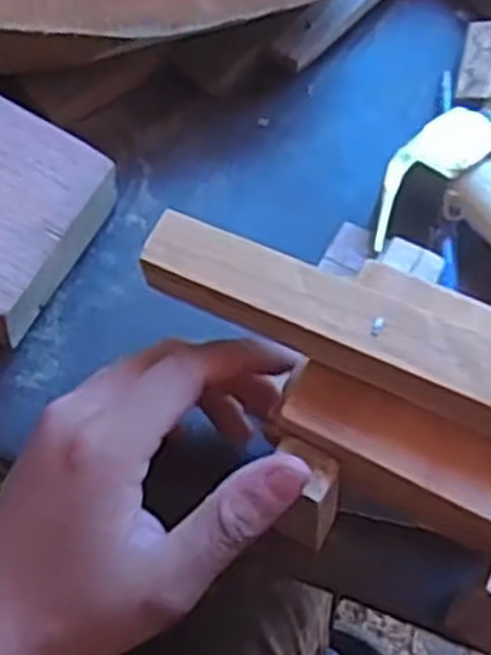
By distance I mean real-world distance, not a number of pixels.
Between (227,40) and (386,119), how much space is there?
0.090 m

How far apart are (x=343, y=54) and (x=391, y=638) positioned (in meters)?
0.743

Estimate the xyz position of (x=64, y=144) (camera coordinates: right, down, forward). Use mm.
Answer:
(-81, -82, 400)

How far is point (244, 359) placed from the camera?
1.102 ft

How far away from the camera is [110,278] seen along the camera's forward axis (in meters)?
0.417

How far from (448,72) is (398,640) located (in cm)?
73.8

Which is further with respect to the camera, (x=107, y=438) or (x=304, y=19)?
(x=304, y=19)

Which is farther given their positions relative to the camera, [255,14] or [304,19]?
[304,19]

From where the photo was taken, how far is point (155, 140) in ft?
1.474

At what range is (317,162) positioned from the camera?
443 millimetres

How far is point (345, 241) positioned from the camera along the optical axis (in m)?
0.417

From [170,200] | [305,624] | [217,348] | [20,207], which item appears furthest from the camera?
[305,624]

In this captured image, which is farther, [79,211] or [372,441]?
[79,211]

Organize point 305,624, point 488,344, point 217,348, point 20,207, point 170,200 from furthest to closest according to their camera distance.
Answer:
point 305,624
point 170,200
point 20,207
point 217,348
point 488,344

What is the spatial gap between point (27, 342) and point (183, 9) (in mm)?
165

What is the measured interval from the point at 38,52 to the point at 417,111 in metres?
0.188

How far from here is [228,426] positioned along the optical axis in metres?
0.373

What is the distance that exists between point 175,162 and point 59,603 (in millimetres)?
223

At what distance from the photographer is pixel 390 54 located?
46.9cm

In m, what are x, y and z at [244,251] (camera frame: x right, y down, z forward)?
(-0.001, -0.026, 0.313)

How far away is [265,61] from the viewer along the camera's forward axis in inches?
17.93

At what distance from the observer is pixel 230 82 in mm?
454

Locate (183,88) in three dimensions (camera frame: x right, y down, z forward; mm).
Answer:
(-31, -122, 455)
